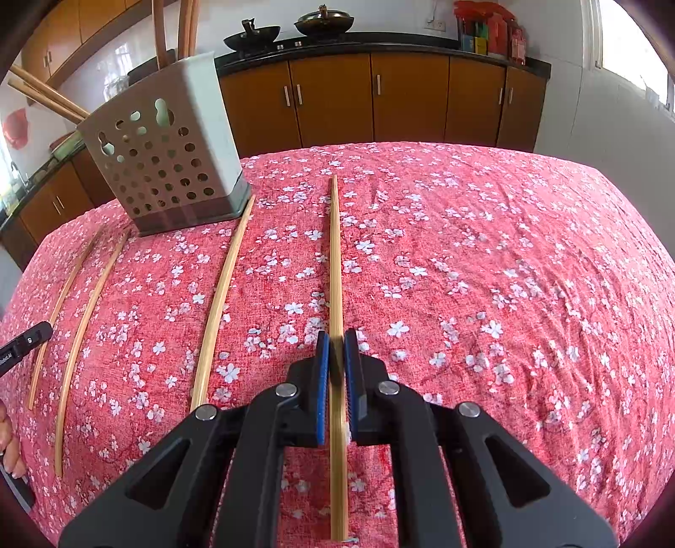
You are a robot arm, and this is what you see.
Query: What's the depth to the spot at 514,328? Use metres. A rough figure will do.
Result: ~0.13 m.
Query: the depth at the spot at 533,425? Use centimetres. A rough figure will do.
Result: ~9 cm.
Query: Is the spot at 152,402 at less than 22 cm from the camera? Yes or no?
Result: Yes.
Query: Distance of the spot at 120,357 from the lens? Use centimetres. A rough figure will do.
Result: ~13 cm.
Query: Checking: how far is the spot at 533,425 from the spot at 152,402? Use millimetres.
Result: ~212 mm.
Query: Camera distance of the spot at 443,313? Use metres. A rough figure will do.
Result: ~0.14 m.
